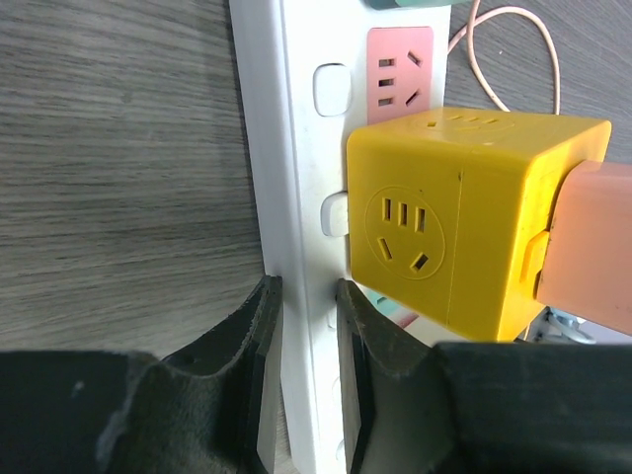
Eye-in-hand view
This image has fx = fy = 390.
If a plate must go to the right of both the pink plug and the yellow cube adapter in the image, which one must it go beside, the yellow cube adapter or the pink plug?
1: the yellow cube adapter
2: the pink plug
2
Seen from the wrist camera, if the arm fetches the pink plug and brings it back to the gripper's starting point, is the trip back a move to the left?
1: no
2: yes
2
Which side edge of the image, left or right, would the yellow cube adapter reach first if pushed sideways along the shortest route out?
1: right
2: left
1
